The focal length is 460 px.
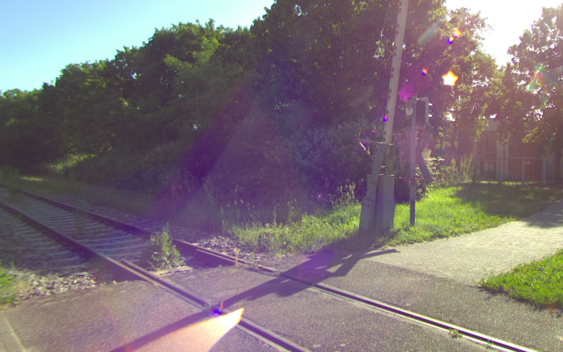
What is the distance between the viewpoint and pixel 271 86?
82.6 ft

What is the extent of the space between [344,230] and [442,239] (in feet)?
6.45

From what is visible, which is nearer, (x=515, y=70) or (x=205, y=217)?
(x=205, y=217)

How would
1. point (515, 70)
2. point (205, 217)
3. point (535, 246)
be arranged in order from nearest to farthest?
1. point (535, 246)
2. point (205, 217)
3. point (515, 70)

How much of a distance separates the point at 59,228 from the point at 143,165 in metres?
18.3

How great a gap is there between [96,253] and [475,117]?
44.5 metres

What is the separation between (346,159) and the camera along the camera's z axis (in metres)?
15.9

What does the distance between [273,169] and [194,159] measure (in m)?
4.21

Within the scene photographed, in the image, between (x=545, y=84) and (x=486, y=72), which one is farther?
(x=486, y=72)

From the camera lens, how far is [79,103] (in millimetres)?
50764

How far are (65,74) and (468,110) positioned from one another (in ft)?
171

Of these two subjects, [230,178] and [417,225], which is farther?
[230,178]

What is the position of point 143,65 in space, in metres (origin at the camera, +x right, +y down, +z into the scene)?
(-11.29, -8.78, 39.48)

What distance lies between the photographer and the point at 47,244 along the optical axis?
10.2 metres

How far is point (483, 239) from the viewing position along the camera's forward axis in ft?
28.6

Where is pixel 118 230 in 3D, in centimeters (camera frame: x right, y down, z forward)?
(-394, 128, 1184)

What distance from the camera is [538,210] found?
13.4m

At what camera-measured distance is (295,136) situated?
19786 millimetres

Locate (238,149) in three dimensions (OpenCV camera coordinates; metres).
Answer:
(-1.58, -0.99, 17.73)

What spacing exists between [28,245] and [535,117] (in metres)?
29.4

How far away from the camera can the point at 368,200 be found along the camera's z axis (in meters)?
8.95

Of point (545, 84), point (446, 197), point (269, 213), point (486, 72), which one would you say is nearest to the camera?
point (269, 213)

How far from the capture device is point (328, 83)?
27.7m
